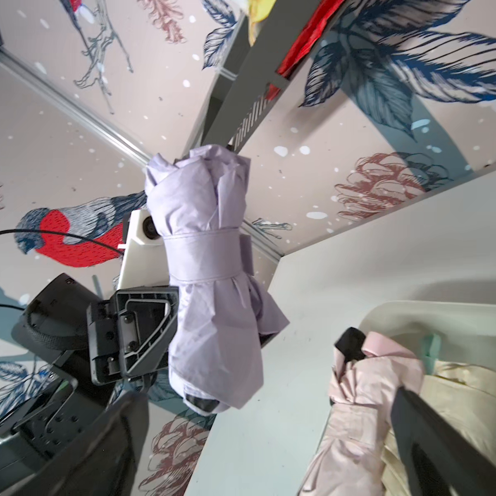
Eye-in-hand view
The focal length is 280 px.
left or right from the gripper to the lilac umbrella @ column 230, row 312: left
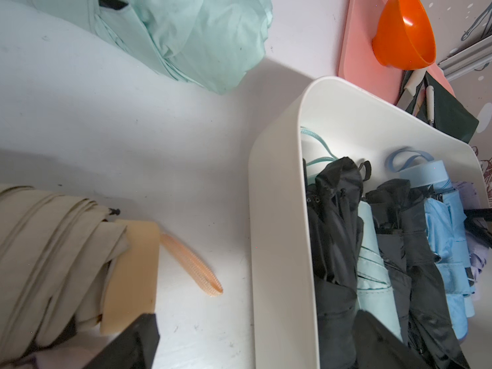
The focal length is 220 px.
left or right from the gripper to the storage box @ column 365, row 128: right
